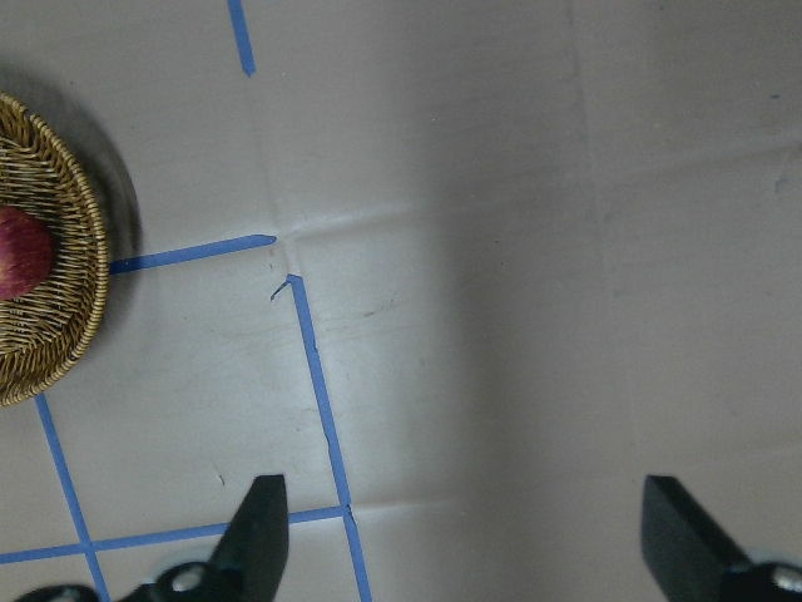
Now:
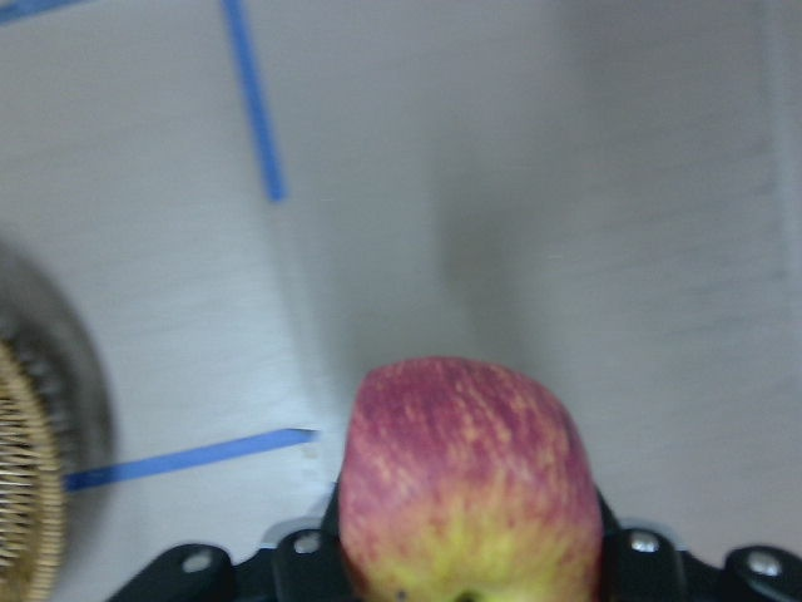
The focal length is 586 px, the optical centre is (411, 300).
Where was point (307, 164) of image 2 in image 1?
[274, 47]
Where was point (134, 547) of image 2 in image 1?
[150, 317]
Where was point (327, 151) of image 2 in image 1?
[287, 38]
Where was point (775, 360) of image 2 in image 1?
[587, 194]
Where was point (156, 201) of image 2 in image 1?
[172, 70]
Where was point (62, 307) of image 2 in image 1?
[107, 143]
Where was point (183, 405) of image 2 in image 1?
[187, 215]
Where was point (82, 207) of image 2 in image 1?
[123, 73]
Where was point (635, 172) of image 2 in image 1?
[492, 58]
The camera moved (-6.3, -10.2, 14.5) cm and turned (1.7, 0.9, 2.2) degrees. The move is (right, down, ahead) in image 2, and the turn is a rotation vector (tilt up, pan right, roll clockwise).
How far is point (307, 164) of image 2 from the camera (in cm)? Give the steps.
Match in image 1: (274, 47)
Lens distortion: small
With the camera's turn undone = (274, 47) rotated by (-1.7, -0.9, -2.2) degrees = (257, 72)
Disparity in y = 72 − 164 = -92 px
Pixels from centre = 72 − 300 = -228 px
Depth = (focal length × move down − pixels from centre × move ahead) / disparity = (586 × (-10.2) − (-228) × 14.5) / (-92) = (-5977.2 − (-3306)) / (-92) = -2671.2 / (-92) = 29.0 cm
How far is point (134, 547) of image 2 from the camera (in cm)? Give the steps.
Match in image 1: (150, 317)
Lens distortion: small
With the camera's turn undone = (150, 317) rotated by (-1.7, -0.9, -2.2) degrees = (140, 345)
Disparity in y = 345 − 547 = -202 px
Pixels from centre = 345 − 300 = 45 px
Depth = (focal length × move down − pixels from centre × move ahead) / disparity = (586 × (-10.2) − 45 × 14.5) / (-202) = (-5977.2 − 652.5) / (-202) = -6629.7 / (-202) = 32.8 cm
